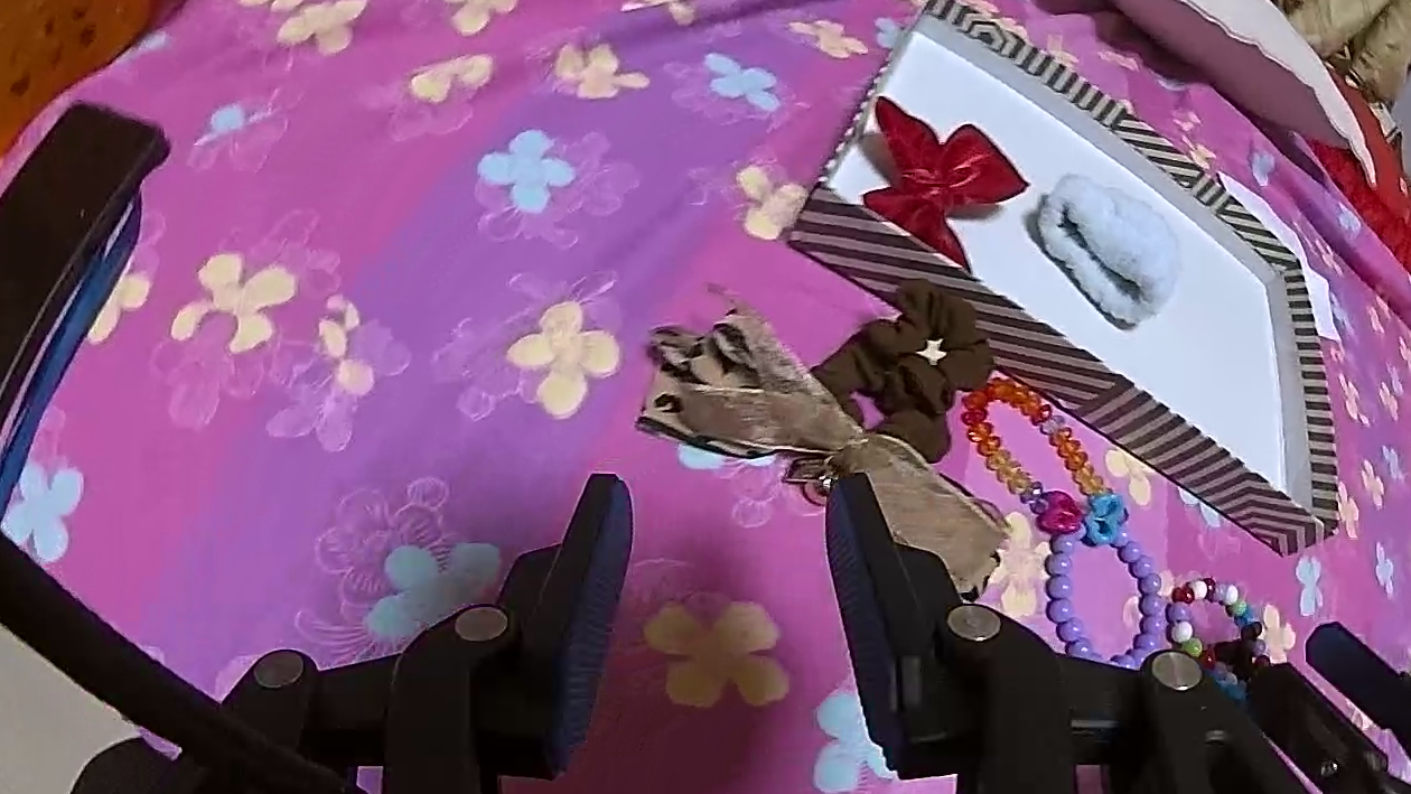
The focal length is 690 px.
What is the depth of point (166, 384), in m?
0.17
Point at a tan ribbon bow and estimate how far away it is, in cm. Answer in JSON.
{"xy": [734, 391], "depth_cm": 20.9}
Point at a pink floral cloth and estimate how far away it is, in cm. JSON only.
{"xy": [510, 62], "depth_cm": 28.6}
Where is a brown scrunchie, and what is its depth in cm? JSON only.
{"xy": [884, 360], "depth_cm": 23.7}
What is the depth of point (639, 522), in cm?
20.5
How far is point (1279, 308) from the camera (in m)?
0.37
